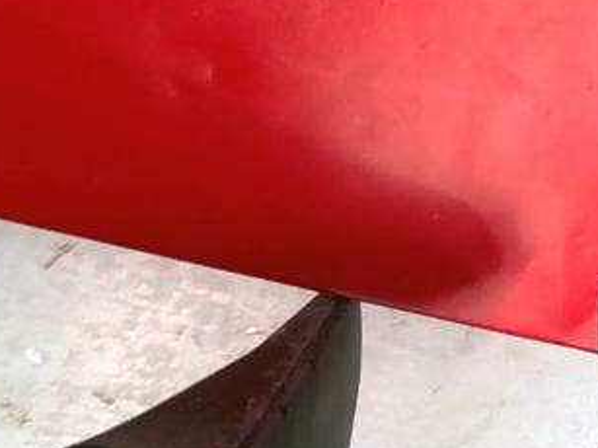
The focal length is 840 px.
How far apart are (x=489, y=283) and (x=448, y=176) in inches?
0.96

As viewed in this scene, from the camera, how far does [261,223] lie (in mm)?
122

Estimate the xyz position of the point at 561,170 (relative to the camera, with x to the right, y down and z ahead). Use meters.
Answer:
(0.046, -0.009, 0.141)

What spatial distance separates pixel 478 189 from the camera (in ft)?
0.444

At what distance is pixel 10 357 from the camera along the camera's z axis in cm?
19.5

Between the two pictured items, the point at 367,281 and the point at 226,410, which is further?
the point at 367,281

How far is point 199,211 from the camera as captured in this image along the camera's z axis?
11.8 centimetres

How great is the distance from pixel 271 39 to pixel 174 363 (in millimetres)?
122

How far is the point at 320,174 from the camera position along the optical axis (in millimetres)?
123

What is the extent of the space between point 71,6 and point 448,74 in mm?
53

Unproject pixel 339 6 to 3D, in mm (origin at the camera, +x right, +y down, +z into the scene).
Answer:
(6, -29, 114)

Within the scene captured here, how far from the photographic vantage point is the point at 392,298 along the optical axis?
0.450ft

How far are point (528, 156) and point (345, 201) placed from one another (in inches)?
1.34

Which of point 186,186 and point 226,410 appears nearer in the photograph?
point 226,410

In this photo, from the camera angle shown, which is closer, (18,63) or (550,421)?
(18,63)

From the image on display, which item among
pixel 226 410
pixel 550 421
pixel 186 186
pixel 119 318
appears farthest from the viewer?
pixel 550 421

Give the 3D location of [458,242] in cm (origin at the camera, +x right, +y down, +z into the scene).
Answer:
(2.7, 0.3, 13.8)

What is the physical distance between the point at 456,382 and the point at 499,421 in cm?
3.3

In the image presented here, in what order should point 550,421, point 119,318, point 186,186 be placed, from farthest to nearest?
point 550,421, point 119,318, point 186,186

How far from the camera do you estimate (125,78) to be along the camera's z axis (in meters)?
0.108

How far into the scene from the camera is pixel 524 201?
0.140 m

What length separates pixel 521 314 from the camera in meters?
0.152

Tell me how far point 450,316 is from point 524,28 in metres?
0.051
